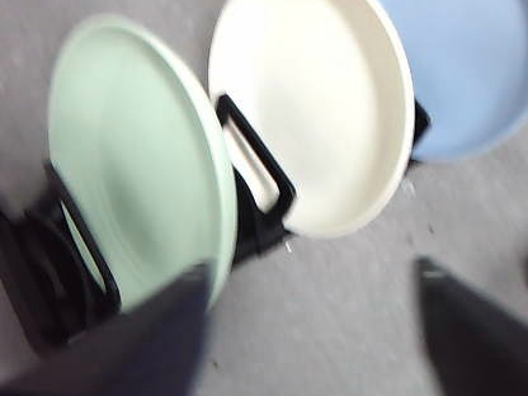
Which side of centre, right or left, is the only one the part of the green plate at [136, 144] is present in? -> Left
Which way does the green plate at [136, 144] travel if it's shoved outward, away from the photo's middle, right or left? -> Left
